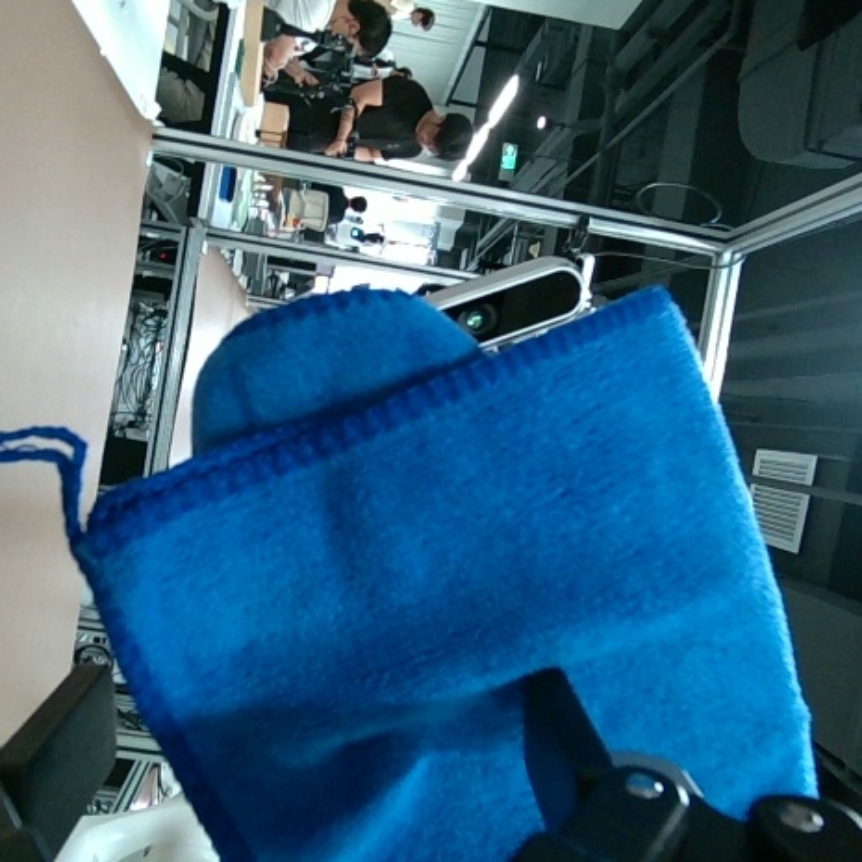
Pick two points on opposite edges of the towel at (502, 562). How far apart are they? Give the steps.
Physical span ≈ 12.7 cm
Opposite edges: (116, 651), (750, 506)
Span in pixels = √((750 − 116)² + (651 − 506)²) = 650 px
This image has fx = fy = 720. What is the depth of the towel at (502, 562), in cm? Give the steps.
Depth = focal length × physical span / span in pixels = 720 × 12.7 / 650 = 14.1 cm
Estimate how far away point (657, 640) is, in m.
0.143
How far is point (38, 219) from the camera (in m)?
0.945
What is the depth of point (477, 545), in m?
0.139
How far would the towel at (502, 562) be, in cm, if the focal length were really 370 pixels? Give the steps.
Depth = focal length × physical span / span in pixels = 370 × 12.7 / 650 = 7.2 cm
